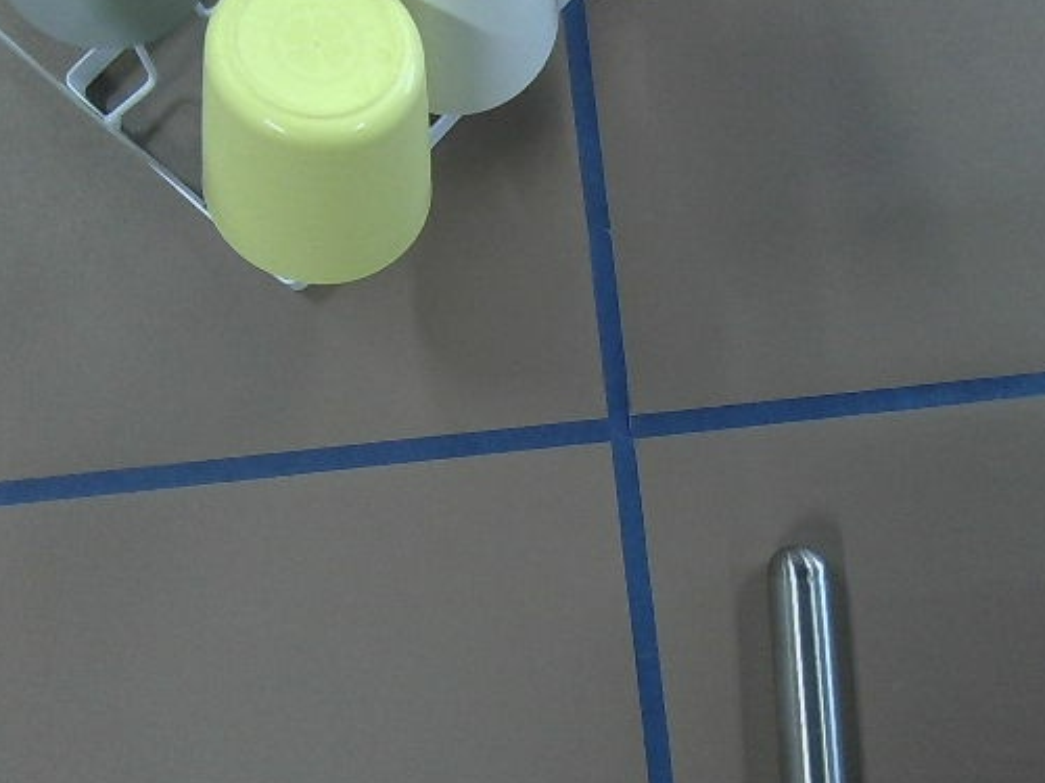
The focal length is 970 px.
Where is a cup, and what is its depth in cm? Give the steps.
Location: (314, 117)
Opposite edges: (203, 121), (427, 121)
Apparent size = 427 − 203 = 224 px
Actual size ≈ 6.1 cm
Depth = focal length × actual size ÷ apparent size = 970 × 6.1 ÷ 224 = 26.4 cm
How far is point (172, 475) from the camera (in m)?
0.401
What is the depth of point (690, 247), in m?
0.411
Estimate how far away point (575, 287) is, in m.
0.409
